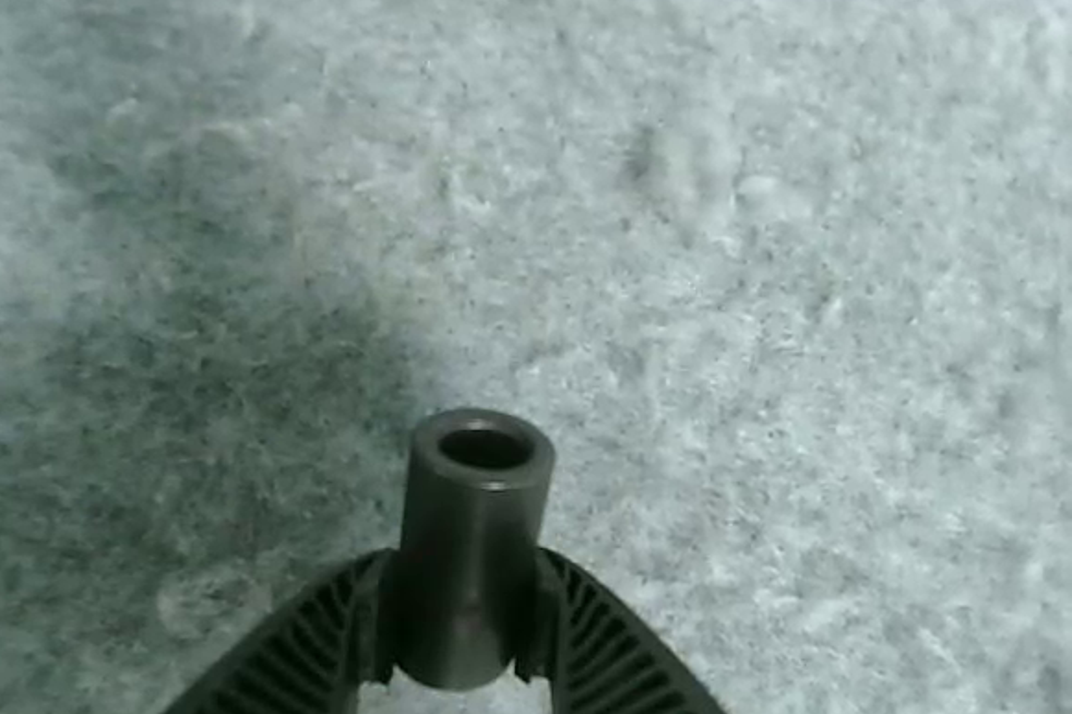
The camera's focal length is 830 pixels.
<question>How wide does the hand have to open to take the dark sleeve at 469,535? In centimetres, please. Tell me briefly.</question>
<answer>I'd say 2 cm.</answer>
<question>How long does the dark sleeve at 469,535 measure from end to end? In centimetres, please. Tell me briefly.</question>
<answer>Around 4 cm, longest side.</answer>
<question>So how far away from us is the dark sleeve at 469,535 in this picture? In centimetres, please. Tell me briefly.</question>
<answer>11 cm or so.</answer>
